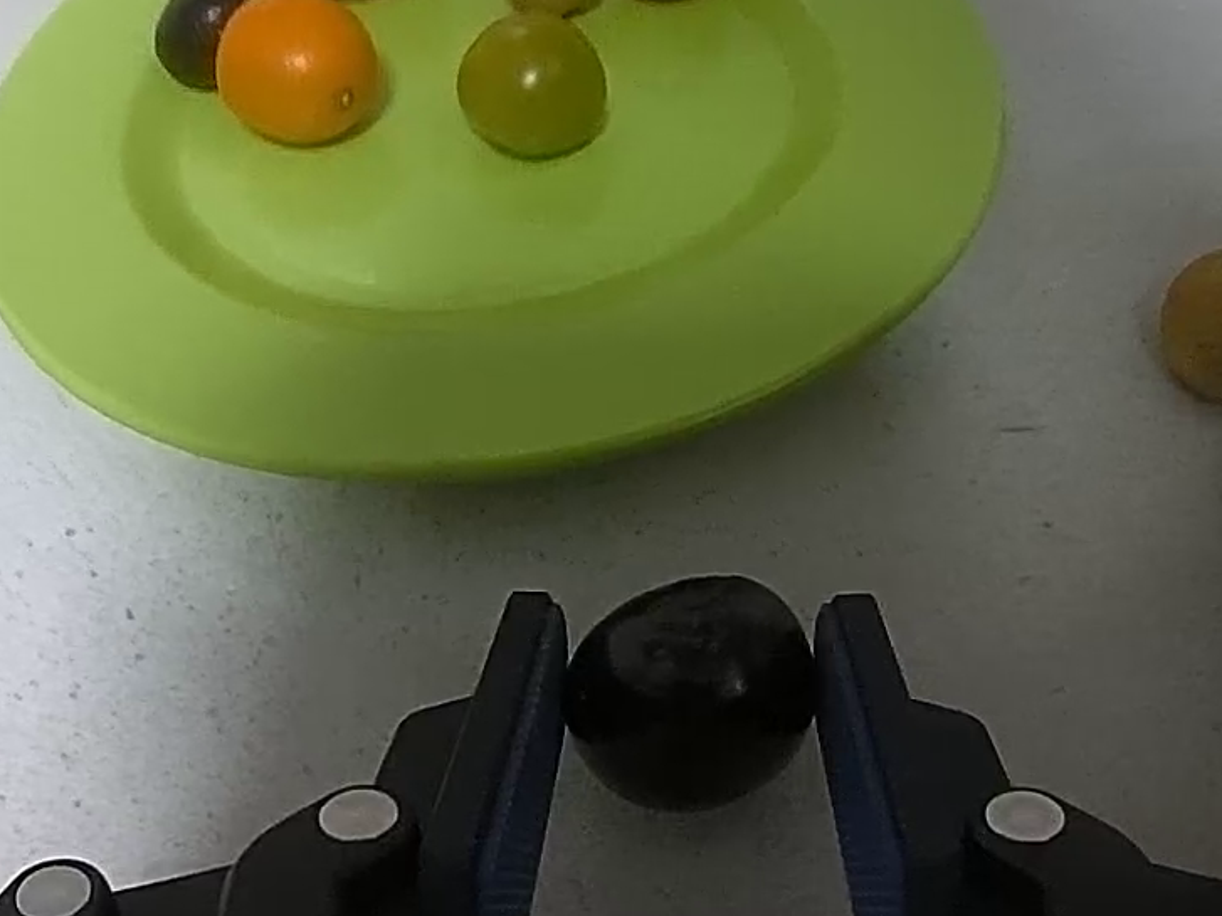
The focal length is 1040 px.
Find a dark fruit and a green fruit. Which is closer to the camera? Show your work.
Dark fruit: pixel (686, 694), depth ≈ 10.7 cm
Green fruit: pixel (528, 73), depth ≈ 18.8 cm
Depths: 10.7 < 18.8
Closer to the camera: dark fruit
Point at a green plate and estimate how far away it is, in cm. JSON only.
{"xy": [407, 301], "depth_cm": 17.5}
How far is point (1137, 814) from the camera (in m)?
0.128
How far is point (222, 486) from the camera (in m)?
0.155
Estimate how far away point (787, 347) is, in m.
0.157
